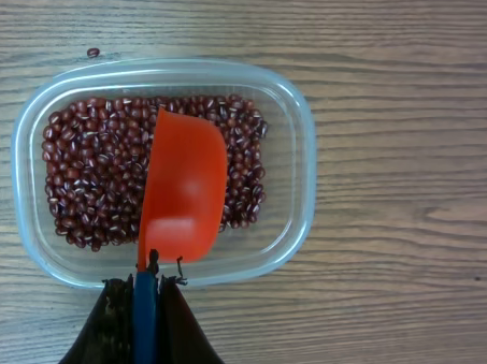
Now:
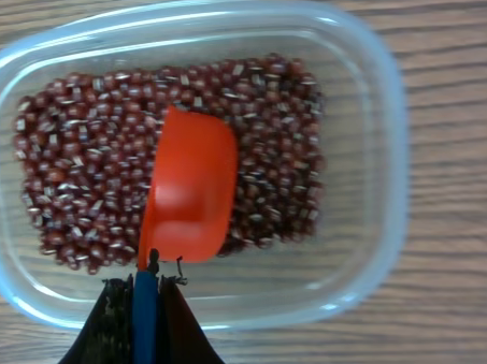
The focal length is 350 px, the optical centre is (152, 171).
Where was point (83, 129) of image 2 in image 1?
[96, 139]
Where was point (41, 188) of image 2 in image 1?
[60, 183]
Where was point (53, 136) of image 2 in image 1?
[72, 143]
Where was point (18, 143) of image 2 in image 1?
[47, 147]
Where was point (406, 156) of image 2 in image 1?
[316, 169]
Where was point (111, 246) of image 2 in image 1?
[109, 229]
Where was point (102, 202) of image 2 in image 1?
[105, 195]
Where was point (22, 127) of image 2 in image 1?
[49, 135]
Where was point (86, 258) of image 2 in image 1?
[90, 238]
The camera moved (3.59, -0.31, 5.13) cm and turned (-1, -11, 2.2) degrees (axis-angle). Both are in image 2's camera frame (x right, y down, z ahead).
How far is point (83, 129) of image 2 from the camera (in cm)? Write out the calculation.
Same point in image 1: (96, 139)
Lens distortion: small
Without the rotation = (96, 139) rotated by (1, 11, -2.2) degrees = (162, 134)
Disparity in x = 162 - 83 = 79 px
Pixels from centre = 162 - 152 = 10 px
Depth = (focal length * move right - pixels from centre * move ahead) / disparity = (350 * 3.59 - 10 * 5.13) / 79 = (1256.5 - 51.3) / 79 = 1205.2 / 79 = 15.3 cm
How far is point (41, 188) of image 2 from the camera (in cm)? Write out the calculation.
Same point in image 1: (60, 183)
Lens distortion: small
Without the rotation = (60, 183) rotated by (1, 11, -2.2) degrees = (130, 179)
Disparity in x = 130 - 41 = 89 px
Pixels from centre = 130 - 152 = -22 px
Depth = (focal length * move right - pixels from centre * move ahead) / disparity = (350 * 3.59 - (-22) * 5.13) / 89 = (1256.5 - (-112.86)) / 89 = 1369.36 / 89 = 15.4 cm
